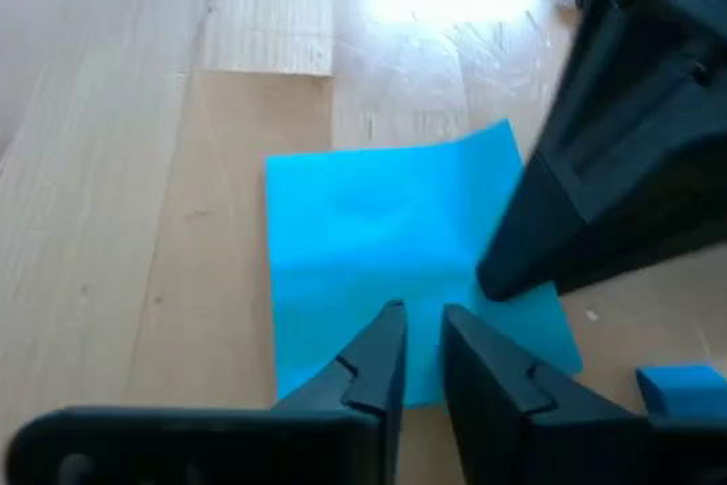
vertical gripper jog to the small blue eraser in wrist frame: 10 millimetres down.
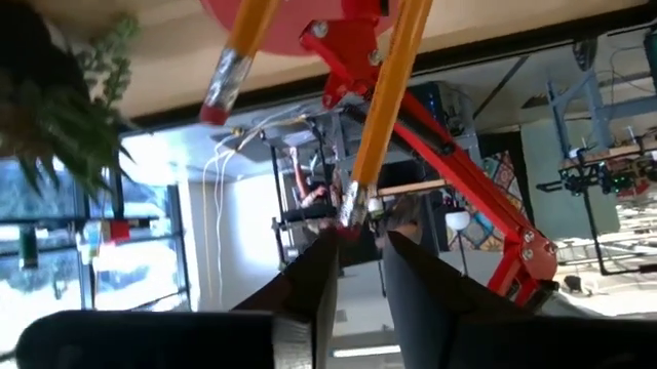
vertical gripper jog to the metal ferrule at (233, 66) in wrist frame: 56 millimetres up.
